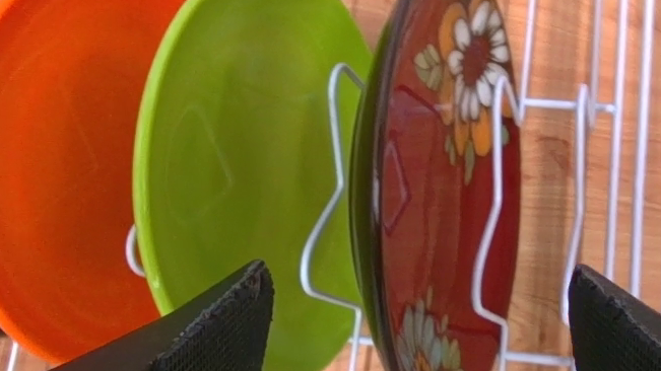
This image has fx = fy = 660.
the plates seen at (221,116) camera distance (inches): 8.1
point (642,192) camera distance (inches): 11.3
point (612,338) camera distance (inches): 4.1
point (133,38) camera distance (inches): 9.4
